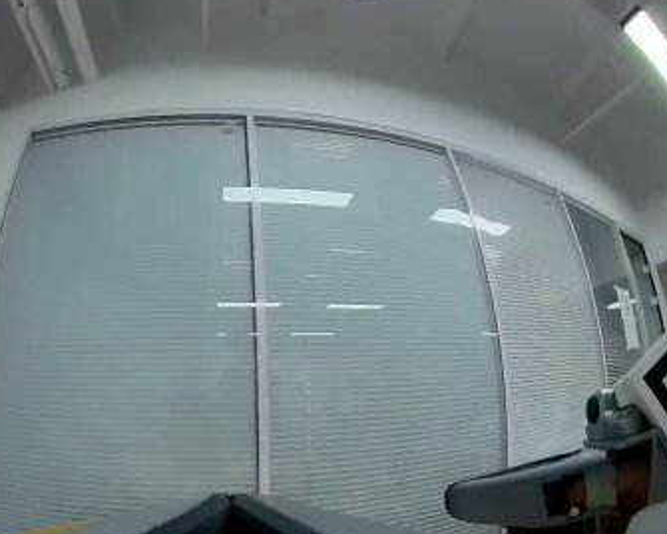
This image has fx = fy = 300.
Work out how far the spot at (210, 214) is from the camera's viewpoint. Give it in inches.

About 45.4 inches from the camera.

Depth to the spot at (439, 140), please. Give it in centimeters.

Its depth is about 188.1 centimeters.

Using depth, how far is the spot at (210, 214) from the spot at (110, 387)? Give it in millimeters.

~767 millimeters

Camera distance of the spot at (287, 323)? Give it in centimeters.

Maybe 106.1 centimeters.

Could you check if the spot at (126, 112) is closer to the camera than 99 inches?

Yes

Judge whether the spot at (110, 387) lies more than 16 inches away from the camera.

Yes

